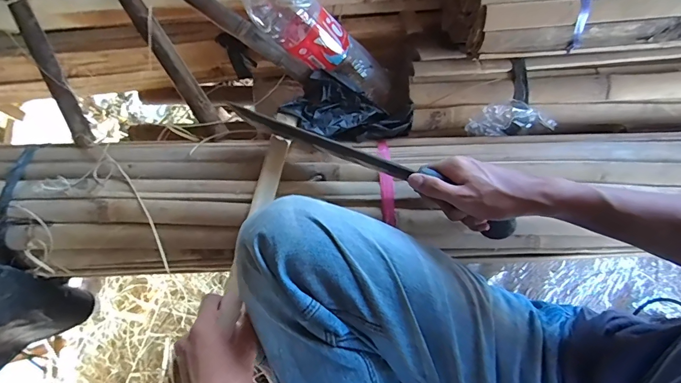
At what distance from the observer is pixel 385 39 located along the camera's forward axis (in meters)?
0.651

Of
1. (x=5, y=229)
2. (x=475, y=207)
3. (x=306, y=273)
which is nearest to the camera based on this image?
(x=306, y=273)

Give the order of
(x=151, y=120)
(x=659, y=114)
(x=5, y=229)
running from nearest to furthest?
(x=5, y=229), (x=659, y=114), (x=151, y=120)

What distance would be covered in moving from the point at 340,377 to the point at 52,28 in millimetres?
664

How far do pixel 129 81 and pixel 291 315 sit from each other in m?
0.532

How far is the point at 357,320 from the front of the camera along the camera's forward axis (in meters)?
0.397

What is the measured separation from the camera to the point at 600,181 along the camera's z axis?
51.6 cm

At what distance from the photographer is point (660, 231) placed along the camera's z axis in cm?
36.5

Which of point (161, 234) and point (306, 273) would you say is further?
point (161, 234)

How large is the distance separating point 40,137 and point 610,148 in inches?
48.42

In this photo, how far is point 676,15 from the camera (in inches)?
20.18

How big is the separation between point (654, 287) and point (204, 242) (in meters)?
0.695

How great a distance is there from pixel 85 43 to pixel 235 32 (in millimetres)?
264

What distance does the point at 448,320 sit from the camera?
1.353ft

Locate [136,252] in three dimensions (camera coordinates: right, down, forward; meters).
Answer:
(-0.279, 0.083, 0.508)

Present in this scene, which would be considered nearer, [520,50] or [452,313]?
[452,313]

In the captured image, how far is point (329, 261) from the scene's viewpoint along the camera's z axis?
376 mm

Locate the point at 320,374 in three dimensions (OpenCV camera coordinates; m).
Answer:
(-0.021, 0.193, 0.392)

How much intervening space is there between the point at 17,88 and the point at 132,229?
0.385 metres

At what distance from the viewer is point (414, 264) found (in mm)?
412

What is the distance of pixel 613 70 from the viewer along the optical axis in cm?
57.6

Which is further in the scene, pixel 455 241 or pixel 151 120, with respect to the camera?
pixel 151 120

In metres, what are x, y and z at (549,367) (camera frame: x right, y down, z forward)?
(0.229, 0.193, 0.408)
